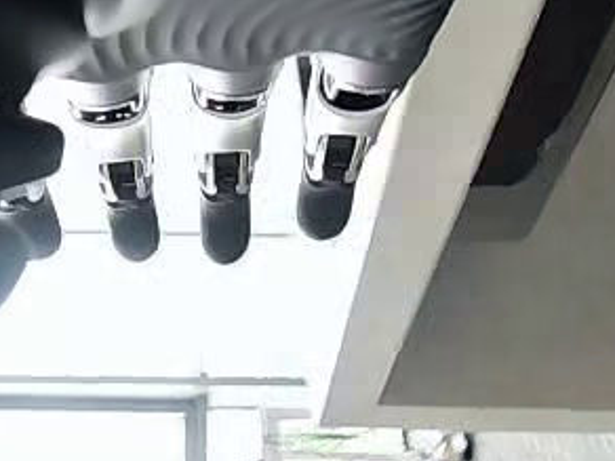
<question>Guess how far the spot at [325, 110] is from the lens.</question>
<answer>roughly 16.0 cm</answer>
<question>What depth would a depth sensor at the camera report for the spot at [144, 158]?</question>
<answer>roughly 16.6 cm</answer>
<question>the depth at the spot at [226, 150]?</question>
<answer>roughly 17.2 cm</answer>
<question>How far is the spot at [243, 173] from me, looking through this camera?</question>
<answer>roughly 18.0 cm</answer>
<question>Could you check which is nearer to the camera, the spot at [236, 144] or the spot at [236, 236]?</question>
<answer>the spot at [236, 144]</answer>
